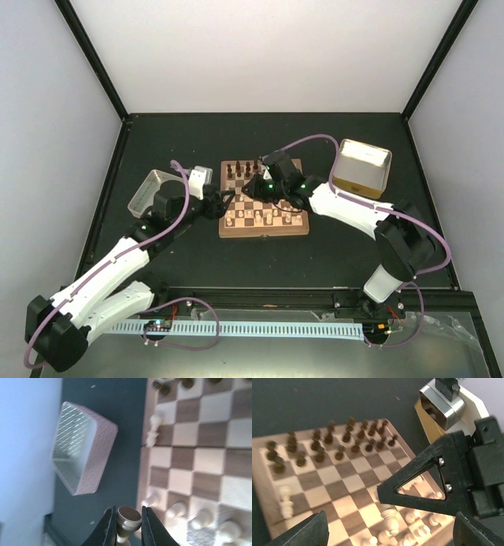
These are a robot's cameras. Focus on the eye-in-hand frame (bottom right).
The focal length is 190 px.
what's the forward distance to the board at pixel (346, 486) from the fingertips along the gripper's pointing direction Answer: 18 centimeters
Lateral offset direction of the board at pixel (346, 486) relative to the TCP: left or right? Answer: Left
